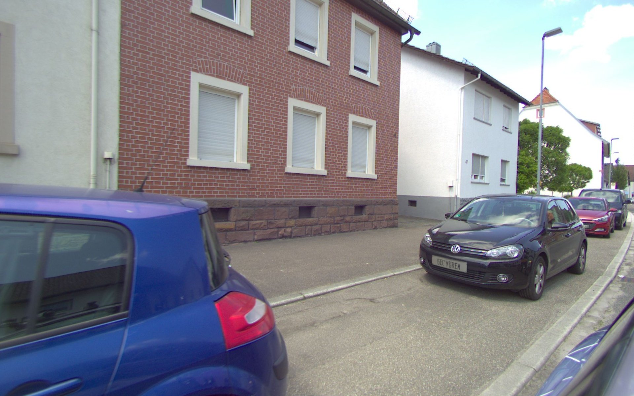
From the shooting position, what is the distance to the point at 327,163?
30.7 ft

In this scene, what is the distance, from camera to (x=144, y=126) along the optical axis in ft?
20.1

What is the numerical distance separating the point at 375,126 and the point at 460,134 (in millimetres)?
6410

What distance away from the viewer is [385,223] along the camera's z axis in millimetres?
11183

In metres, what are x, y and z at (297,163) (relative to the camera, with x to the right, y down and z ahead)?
(-0.42, -0.80, 8.81)

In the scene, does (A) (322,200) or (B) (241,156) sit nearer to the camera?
(B) (241,156)

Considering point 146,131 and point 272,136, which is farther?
point 272,136

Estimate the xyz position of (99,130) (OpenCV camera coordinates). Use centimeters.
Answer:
(-366, -105, 562)

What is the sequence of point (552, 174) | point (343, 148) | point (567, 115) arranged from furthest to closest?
point (567, 115)
point (552, 174)
point (343, 148)

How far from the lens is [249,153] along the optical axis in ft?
25.0

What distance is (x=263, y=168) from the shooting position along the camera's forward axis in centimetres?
791

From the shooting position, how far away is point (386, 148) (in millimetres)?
11192

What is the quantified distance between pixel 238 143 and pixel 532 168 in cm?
2013

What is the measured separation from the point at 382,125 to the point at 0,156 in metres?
9.49

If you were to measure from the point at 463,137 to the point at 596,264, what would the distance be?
898cm

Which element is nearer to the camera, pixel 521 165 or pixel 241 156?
pixel 241 156

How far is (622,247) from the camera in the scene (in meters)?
9.52

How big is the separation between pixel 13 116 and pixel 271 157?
467 cm

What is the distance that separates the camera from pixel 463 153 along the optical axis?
15074 mm

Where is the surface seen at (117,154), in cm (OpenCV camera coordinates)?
(-348, -68, 585)

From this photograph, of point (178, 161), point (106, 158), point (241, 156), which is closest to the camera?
point (106, 158)

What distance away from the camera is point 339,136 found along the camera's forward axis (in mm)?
9686

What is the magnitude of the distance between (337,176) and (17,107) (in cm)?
705
